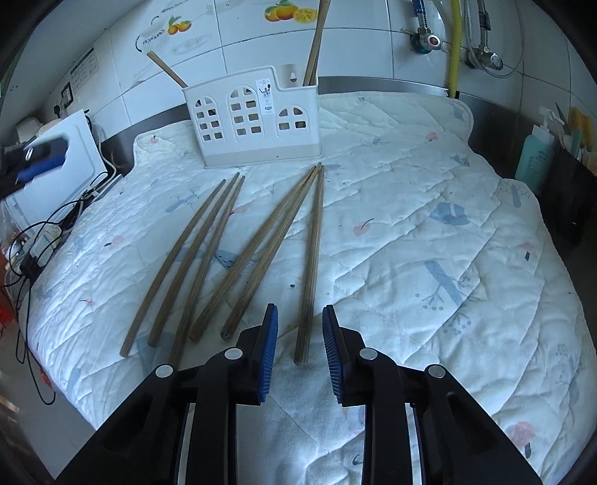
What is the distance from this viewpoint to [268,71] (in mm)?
219

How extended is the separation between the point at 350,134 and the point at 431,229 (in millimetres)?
278

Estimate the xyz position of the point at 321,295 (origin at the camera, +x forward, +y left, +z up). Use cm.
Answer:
(14.9, -1.6, -2.7)

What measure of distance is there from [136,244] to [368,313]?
25.0 centimetres

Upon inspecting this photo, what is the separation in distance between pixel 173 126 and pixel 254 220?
0.411 meters

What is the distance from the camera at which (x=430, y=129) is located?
13.41 inches

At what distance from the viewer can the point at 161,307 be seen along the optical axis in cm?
15.4

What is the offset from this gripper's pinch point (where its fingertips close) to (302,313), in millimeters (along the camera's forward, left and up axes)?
(11, -2, -1)

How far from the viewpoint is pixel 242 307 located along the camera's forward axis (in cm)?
14.6

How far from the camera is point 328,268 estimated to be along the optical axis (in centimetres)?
16.5

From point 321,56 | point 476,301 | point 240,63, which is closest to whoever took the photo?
point 476,301

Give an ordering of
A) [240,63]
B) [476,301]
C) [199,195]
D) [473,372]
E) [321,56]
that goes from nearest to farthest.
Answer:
[473,372], [476,301], [199,195], [321,56], [240,63]

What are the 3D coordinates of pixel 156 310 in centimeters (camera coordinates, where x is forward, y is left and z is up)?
(15.4, 11.2, -4.6)

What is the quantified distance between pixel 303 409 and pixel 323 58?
50.1 centimetres

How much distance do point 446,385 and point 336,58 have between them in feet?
1.588

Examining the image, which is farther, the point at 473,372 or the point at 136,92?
the point at 136,92

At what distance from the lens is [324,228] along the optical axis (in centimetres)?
19.6

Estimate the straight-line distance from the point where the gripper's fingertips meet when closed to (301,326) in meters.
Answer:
0.009

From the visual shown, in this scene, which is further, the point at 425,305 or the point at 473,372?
the point at 425,305

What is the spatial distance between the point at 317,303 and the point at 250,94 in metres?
0.270

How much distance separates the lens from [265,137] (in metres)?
0.291

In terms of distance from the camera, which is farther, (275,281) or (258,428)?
(275,281)

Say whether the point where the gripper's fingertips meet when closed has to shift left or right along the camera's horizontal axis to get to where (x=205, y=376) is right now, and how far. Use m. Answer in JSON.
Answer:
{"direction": "left", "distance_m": 0.031}

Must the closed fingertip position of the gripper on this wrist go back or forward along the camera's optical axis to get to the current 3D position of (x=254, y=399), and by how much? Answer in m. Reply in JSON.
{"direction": "back", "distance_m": 0.067}

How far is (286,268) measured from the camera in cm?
16.8

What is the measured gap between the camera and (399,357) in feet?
0.369

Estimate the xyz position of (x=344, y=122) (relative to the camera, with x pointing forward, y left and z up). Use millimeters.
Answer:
(378, -88, 247)
